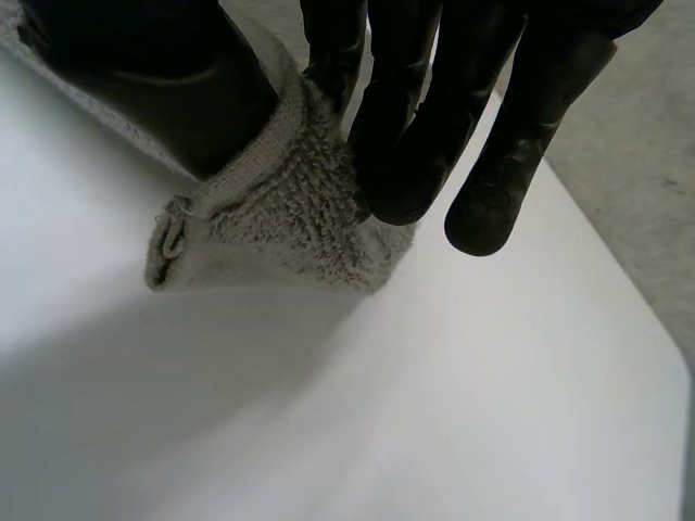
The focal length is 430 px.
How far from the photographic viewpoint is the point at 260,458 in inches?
7.74

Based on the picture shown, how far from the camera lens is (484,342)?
1.101 feet

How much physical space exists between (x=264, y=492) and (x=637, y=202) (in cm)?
61.2

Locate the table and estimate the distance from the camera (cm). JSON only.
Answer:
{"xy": [640, 327], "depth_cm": 55.4}

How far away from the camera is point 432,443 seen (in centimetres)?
25.8

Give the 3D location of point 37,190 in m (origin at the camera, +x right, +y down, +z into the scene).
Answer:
(-0.143, -0.031, 0.197)

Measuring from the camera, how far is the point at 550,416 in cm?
34.5

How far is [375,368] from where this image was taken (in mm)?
260

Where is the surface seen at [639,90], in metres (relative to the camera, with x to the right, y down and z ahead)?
(0.376, -0.212, 0.539)

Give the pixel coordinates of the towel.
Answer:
[282,229]

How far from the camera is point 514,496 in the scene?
278 millimetres

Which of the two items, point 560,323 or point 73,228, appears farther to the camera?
point 560,323

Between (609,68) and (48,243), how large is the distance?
0.64m

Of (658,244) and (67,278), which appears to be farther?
(658,244)

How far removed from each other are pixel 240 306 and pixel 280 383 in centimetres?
4.6

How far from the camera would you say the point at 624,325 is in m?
0.53

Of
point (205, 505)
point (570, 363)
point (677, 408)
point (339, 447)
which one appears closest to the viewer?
point (205, 505)

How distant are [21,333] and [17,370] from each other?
0.01 m

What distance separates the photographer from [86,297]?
0.19 meters
